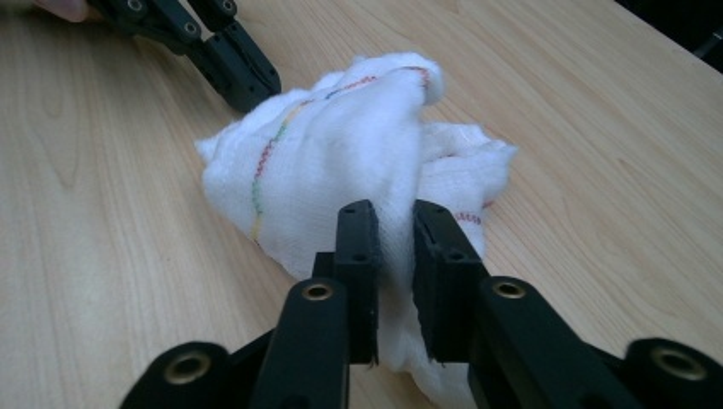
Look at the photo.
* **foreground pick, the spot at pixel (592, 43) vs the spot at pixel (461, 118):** the spot at pixel (461, 118)
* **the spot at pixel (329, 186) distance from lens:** 110 millimeters
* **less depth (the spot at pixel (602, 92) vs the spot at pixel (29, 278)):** the spot at pixel (29, 278)
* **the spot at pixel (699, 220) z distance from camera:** 219 millimeters
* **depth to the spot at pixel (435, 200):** 130 millimeters
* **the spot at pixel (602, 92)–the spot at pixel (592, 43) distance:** 69 millimeters
